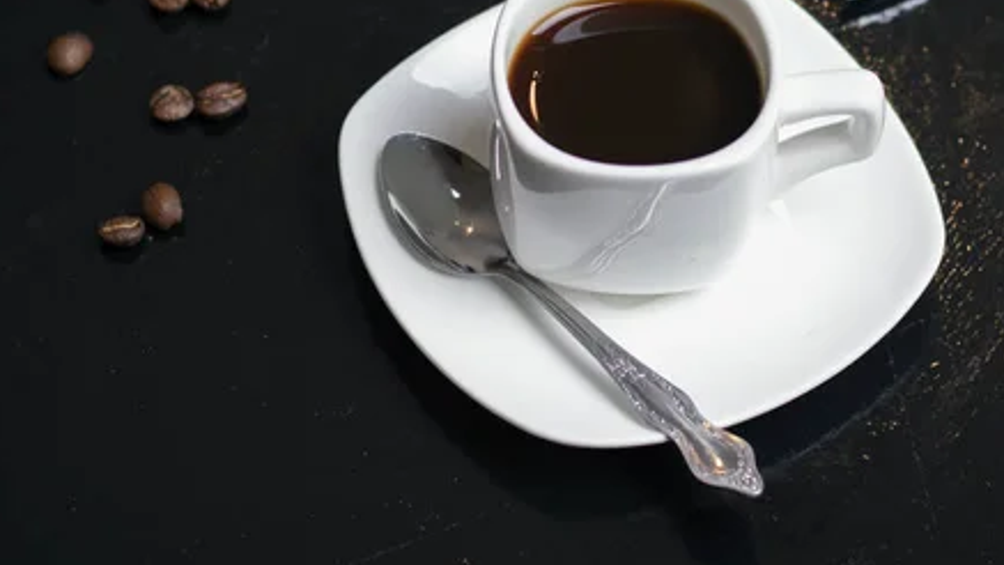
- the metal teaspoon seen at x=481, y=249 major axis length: 114 mm.
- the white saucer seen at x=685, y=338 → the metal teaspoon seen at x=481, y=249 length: 50 mm.
